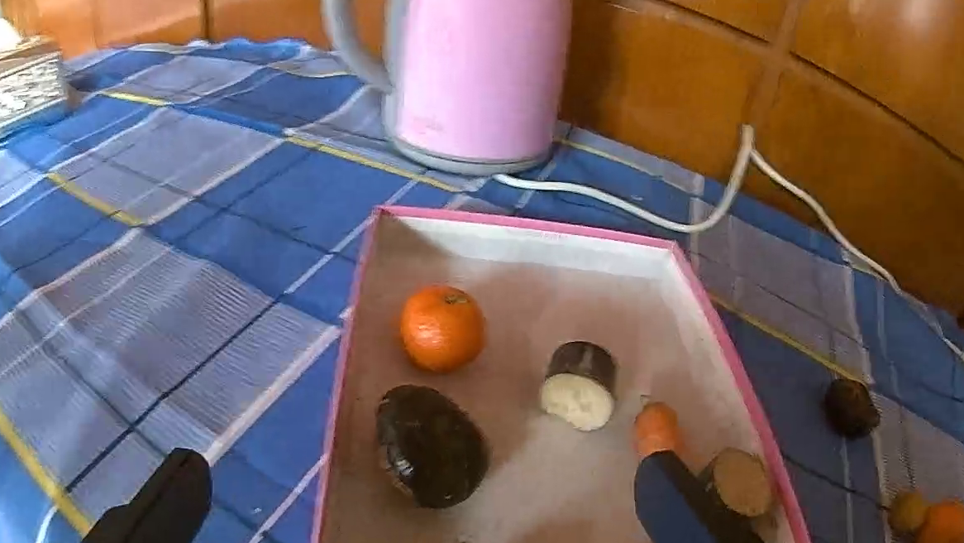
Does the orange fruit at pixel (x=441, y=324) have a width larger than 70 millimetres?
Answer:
Nope
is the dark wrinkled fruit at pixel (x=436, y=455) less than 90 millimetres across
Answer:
Yep
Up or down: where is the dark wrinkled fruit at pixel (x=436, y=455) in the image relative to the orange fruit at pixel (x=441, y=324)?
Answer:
down
